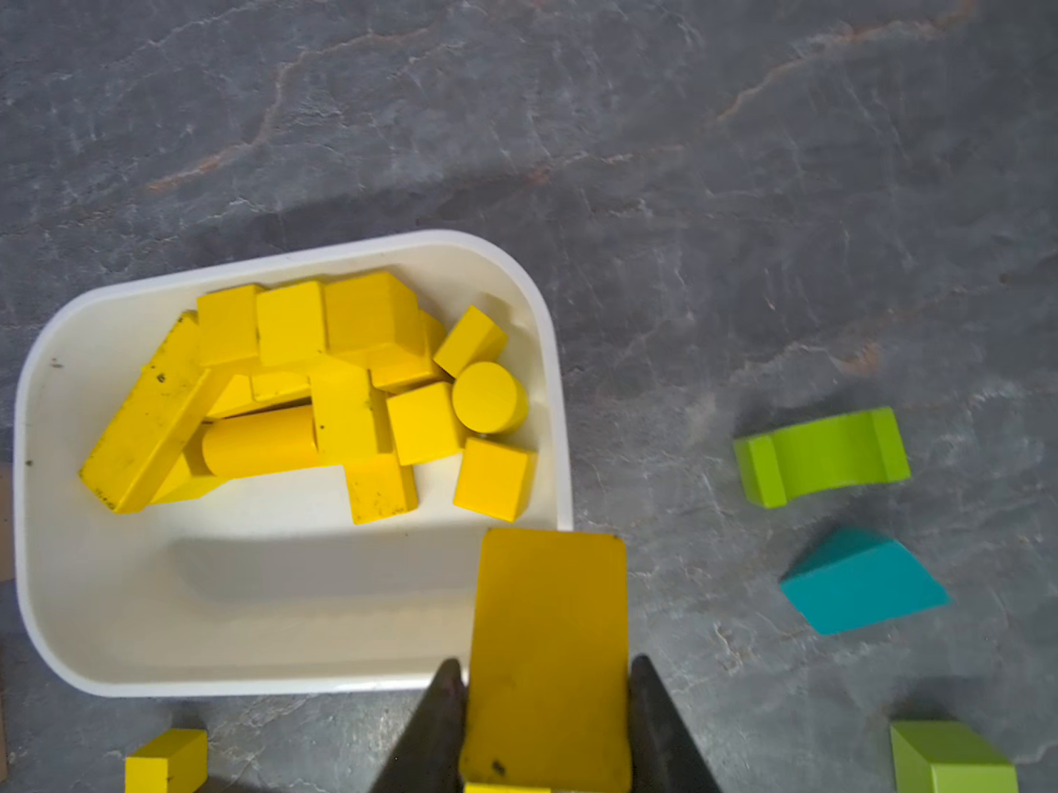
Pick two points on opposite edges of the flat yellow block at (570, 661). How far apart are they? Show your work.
Actual size ≈ 2.9 cm
Edges: (472, 654), (628, 666)
Apparent size = √((628 − 472)² + (666 − 654)²) = 156 px
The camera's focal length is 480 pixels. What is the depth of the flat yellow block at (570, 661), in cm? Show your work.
Distance = focal length × actual size / apparent size = 480 × 2.9 / 156 = 8.9 cm
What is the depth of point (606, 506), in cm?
23.8
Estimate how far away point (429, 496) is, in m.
0.248
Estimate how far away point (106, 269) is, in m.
0.290
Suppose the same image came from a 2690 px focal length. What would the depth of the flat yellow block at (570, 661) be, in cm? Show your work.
Distance = focal length × actual size / apparent size = 2690 × 2.9 / 156 = 50.0 cm
